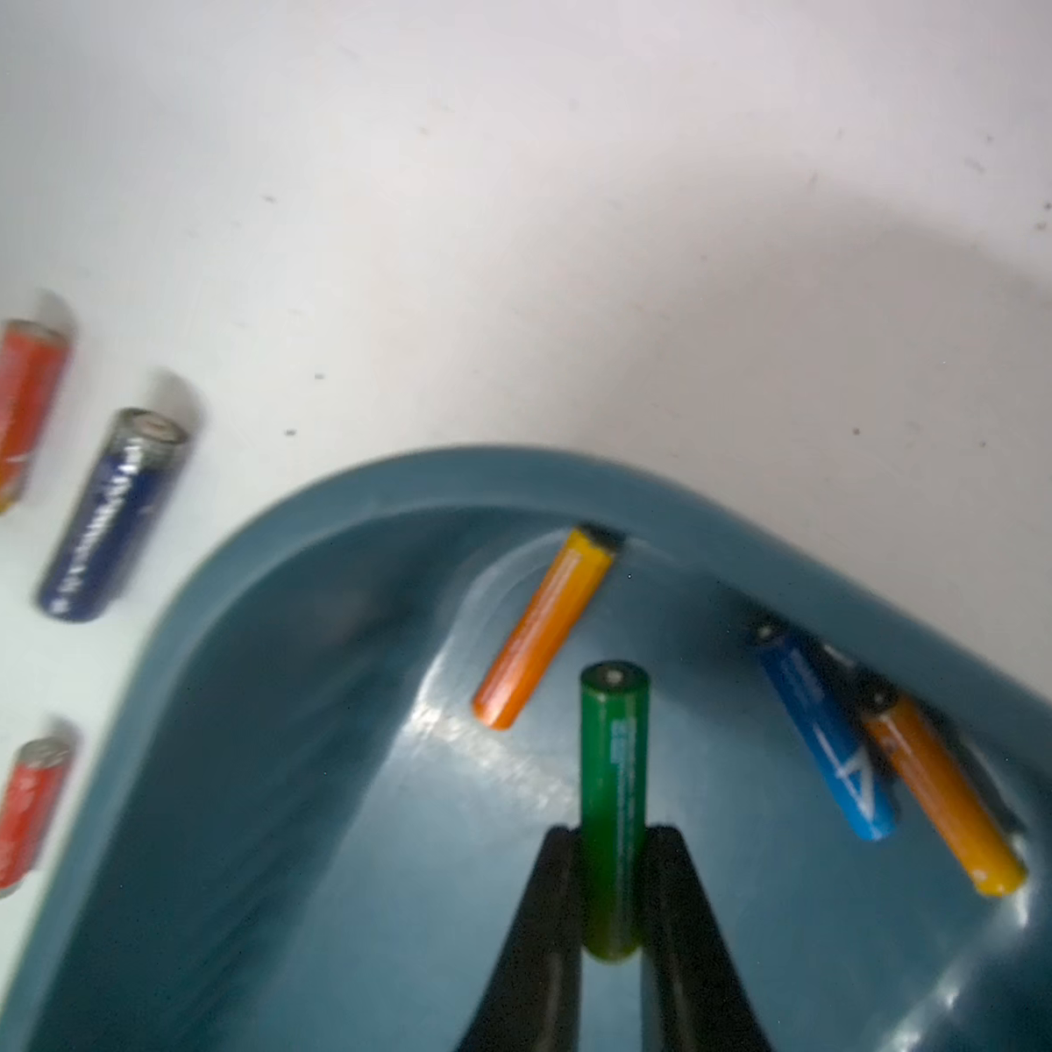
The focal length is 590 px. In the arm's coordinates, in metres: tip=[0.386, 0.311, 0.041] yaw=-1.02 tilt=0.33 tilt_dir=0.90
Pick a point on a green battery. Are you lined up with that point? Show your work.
Green battery: at (613, 747)
Where the gripper would land: (598, 861)
Offset right in the picture ≈ 0.004 m
Offset up in the picture ≈ 0.023 m
Picture right, in the arm's axes = (cos(yaw), sin(yaw)) = (cos(-1.02), sin(-1.02)) = (0.523, -0.852)
Picture up, in the arm's axes = (-sin(yaw), cos(yaw)) = (0.852, 0.523)
Move = offset right × picture right + offset up × picture up = 0.004 × (0.523, -0.852) + 0.023 × (0.852, 0.523) = (0.022, 0.009) m
Goal = tip + move = (0.386, 0.311) + (0.022, 0.009) = (0.408, 0.320) m
Distance to move = √(0.022² + 0.009²) = 0.024 m
Lined up (within 0.02 m)? 0.024 ≥ 0.02, so no
